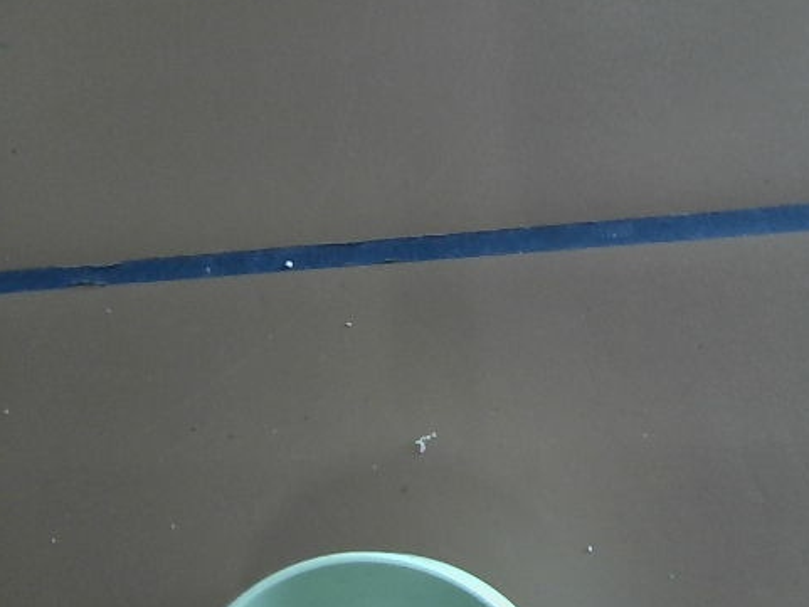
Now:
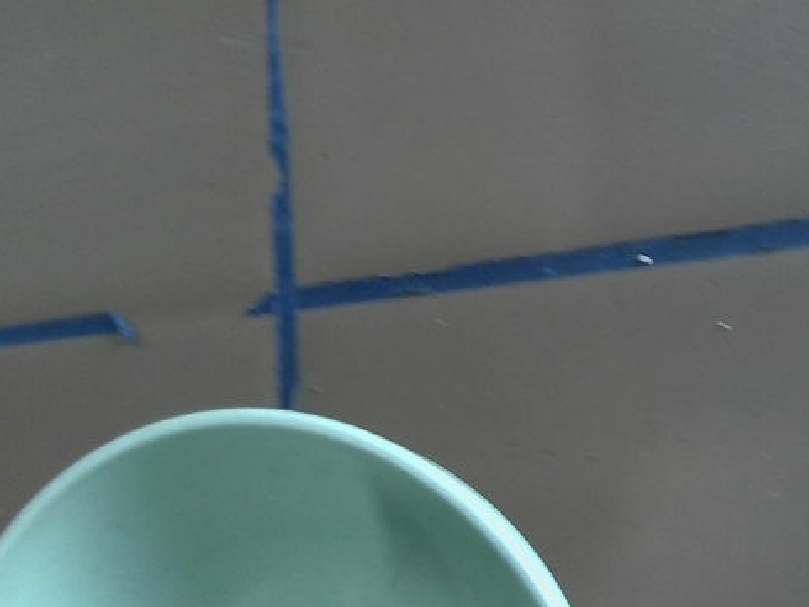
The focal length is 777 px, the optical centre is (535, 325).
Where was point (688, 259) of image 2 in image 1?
[324, 266]
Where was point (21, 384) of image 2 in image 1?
out of view
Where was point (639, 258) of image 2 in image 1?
[285, 262]
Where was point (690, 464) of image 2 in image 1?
[313, 442]
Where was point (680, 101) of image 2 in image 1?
[326, 129]
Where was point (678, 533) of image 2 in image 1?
[299, 501]
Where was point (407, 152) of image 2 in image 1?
[90, 153]
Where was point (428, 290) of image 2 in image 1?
[100, 281]
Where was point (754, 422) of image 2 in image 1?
[366, 407]
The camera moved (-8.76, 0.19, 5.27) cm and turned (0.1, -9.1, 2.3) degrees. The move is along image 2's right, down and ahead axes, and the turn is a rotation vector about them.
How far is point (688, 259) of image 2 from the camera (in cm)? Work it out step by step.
In image 1: (324, 266)
Lens distortion: small
Without the rotation = (324, 266) rotated by (-0.1, 9.1, -2.3) degrees = (450, 275)
Parallax in x = 450 − 688 = -238 px
Pixels from centre = 450 − 535 = -85 px
Depth = (focal length × move right − pixels from centre × move ahead) / parallax = (777 × (-8.76) − (-85) × 5.27) / (-238) = (-6806.52 − (-447.95)) / (-238) = -6358.57 / (-238) = 26.7 cm
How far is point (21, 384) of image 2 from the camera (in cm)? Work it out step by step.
In image 1: out of view, so can't triangulate
Estimated depth ≈ 35.7 cm
